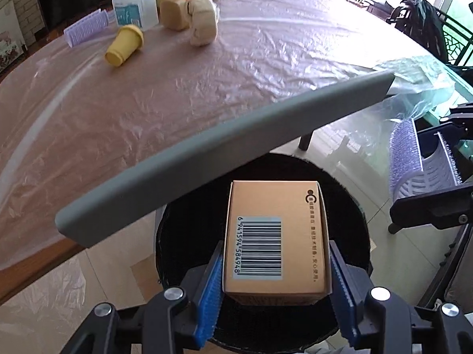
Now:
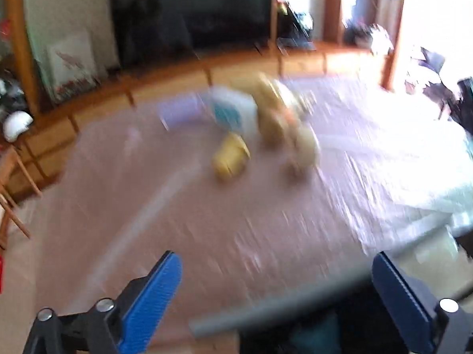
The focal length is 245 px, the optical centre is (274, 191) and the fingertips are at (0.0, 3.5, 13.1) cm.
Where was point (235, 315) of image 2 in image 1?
[98, 192]
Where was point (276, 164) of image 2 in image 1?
[175, 44]
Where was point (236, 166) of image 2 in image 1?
[127, 50]
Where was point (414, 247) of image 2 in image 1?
[342, 98]
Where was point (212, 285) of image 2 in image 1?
[89, 172]
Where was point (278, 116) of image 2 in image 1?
[178, 0]
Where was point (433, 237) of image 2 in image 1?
[369, 89]
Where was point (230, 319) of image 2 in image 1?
[92, 198]
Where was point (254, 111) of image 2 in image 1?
[154, 4]
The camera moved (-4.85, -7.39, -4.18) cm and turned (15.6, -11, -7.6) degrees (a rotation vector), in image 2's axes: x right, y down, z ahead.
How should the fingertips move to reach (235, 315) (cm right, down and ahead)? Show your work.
Same point in image 1: (98, 192)
Lens distortion: too large to triangulate
Estimated depth ≈ 17.0 cm
Right of the camera ≈ -3.0 cm
Down from the camera ≈ 9.6 cm
From the fingertips = (right, down, depth) − fingertips = (-3.0, 9.6, 17.0) − (0.0, 3.5, 13.1) = (-3.0, 6.1, 3.9) cm
If I closed now, would that point be between the fingertips? no
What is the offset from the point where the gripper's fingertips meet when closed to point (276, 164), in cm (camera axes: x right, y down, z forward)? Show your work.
Same point in image 1: (175, 44)
Lens distortion: too large to triangulate
Estimated depth ≈ 32.2 cm
Right of the camera = (x − centre x) × depth ÷ focal length = (276 − 274) × 32.2 ÷ 245 = 0.3 cm
Down from the camera = (y − centre y) × depth ÷ focal length = (164 − 191) × 32.2 ÷ 245 = -3.5 cm
From the fingertips = (right, down, depth) − fingertips = (0.3, -3.5, 32.2) − (0.0, 3.5, 13.1) = (0.3, -7.0, 19.1) cm
If I closed now, would that point be between the fingertips? no
